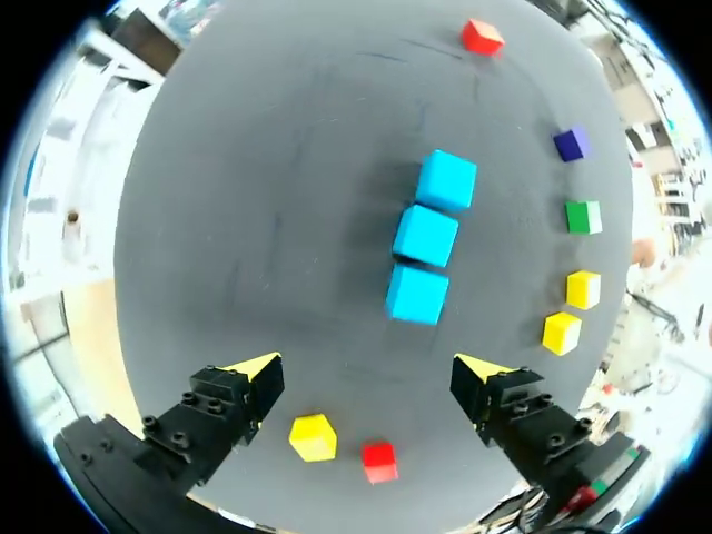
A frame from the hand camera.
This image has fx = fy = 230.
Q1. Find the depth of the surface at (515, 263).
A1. 170 mm

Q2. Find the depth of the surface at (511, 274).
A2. 171 mm

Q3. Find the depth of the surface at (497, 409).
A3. 59 mm

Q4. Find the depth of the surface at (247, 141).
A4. 146 mm

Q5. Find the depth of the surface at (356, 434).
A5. 186 mm

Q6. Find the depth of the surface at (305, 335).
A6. 170 mm

